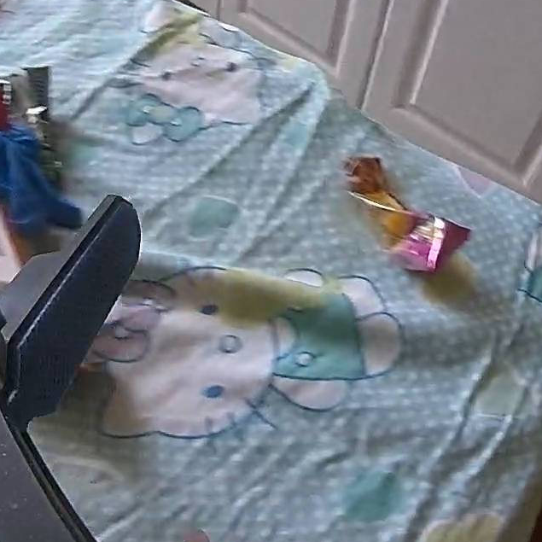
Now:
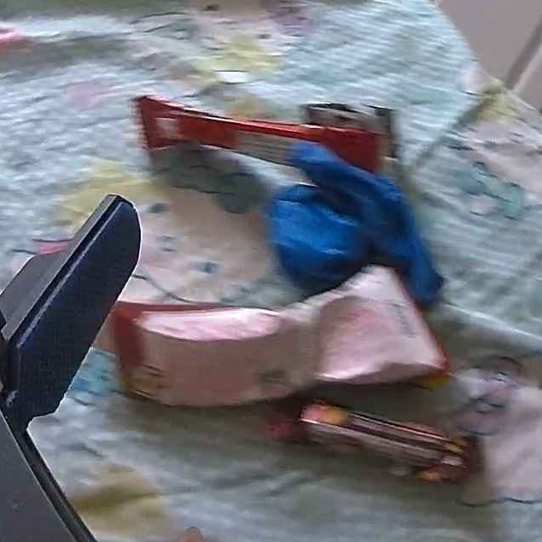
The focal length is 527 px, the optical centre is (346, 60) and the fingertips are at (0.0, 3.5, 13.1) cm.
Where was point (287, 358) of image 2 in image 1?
out of view
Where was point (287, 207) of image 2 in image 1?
out of view
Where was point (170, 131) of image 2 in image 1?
out of view
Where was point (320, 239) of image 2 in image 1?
out of view
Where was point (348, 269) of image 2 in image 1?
out of view
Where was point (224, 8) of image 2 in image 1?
out of view
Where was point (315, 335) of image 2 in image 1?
out of view
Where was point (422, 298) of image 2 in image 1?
[17, 223]
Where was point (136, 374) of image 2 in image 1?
out of view
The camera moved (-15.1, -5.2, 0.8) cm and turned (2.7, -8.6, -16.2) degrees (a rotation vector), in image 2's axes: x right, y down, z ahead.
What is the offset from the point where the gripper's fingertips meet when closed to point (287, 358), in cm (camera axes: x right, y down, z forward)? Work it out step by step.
Match in image 1: out of view, so can't triangulate
Depth by eye ≈ 16.3 cm
Right of the camera ≈ -2.1 cm
Down from the camera ≈ 10.5 cm
Offset = (right, down, depth) − fingertips = (-2.1, 10.5, 16.3) − (0.0, 3.5, 13.1) = (-2.1, 7.0, 3.2) cm
Between the fingers? no
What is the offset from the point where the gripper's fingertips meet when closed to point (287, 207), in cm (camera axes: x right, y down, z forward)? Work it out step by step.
Match in image 1: out of view, so can't triangulate
Depth by eye ≈ 20.2 cm
Right of the camera ≈ -2.3 cm
Down from the camera ≈ 5.9 cm
Offset = (right, down, depth) − fingertips = (-2.3, 5.9, 20.2) − (0.0, 3.5, 13.1) = (-2.3, 2.4, 7.1) cm
Between the fingers? no
